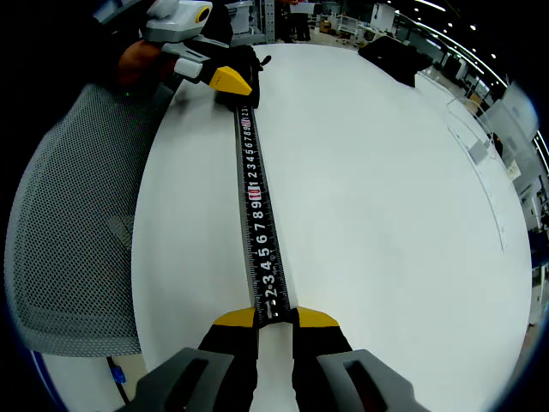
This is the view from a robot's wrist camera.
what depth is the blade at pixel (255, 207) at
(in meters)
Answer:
0.139 m.
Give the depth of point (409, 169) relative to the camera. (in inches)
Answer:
6.9 in.
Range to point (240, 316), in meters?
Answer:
0.088 m.
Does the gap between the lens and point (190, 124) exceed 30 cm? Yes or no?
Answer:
No.
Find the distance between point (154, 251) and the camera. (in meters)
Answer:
0.141 m.
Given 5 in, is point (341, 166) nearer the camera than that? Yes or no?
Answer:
No.
